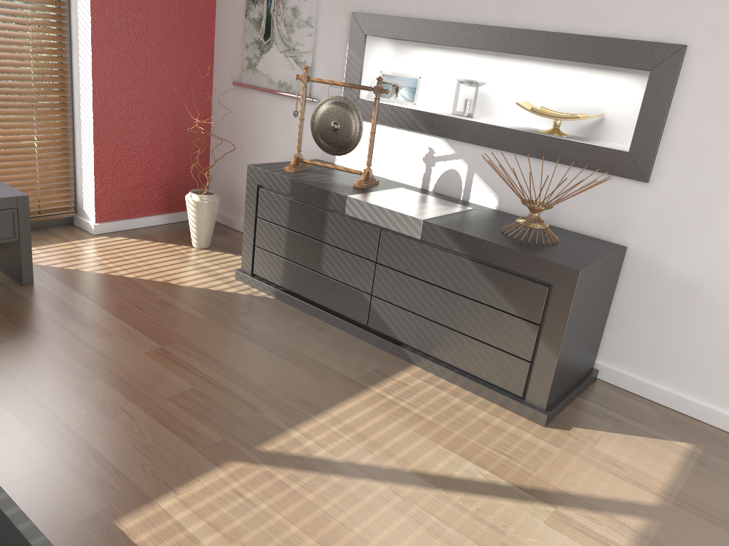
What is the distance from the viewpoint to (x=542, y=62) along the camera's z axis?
2.89 m

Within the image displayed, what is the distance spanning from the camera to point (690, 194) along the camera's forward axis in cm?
238

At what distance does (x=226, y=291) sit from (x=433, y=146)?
124cm

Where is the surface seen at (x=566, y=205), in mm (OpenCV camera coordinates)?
(861, -290, 2695)

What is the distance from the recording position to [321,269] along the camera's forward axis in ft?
9.53

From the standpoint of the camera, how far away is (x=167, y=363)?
2.40 meters

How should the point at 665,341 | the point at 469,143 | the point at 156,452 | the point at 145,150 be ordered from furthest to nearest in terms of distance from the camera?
the point at 145,150 > the point at 469,143 > the point at 665,341 > the point at 156,452

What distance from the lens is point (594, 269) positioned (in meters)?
2.25

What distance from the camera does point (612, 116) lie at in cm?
274

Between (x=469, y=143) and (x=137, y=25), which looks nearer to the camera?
(x=469, y=143)

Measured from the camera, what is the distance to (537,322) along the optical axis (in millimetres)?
2268

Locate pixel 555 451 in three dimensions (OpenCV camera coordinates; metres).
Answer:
(0.66, 0.61, 2.18)

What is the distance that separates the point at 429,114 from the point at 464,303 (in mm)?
1042

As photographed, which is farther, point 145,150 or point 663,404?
point 145,150

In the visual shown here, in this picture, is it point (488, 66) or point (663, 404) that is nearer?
point (663, 404)

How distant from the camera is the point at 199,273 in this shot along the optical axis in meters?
3.30

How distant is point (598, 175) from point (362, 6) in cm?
147

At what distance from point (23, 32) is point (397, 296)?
242cm

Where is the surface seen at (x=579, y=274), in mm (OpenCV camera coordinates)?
(729, 6, 2137)

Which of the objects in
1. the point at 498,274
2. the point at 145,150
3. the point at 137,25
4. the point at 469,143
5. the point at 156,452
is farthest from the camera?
the point at 145,150

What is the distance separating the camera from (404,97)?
128 inches

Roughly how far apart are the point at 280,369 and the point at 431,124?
138cm

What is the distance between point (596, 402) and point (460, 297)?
2.31ft
